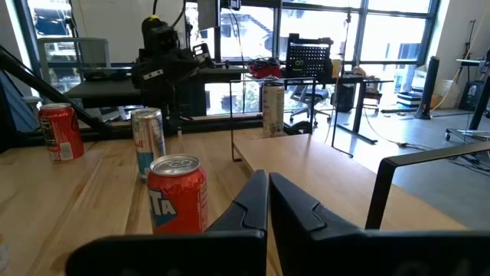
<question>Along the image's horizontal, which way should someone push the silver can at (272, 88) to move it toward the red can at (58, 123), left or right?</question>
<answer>left</answer>
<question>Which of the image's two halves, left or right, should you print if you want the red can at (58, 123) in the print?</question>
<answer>left</answer>
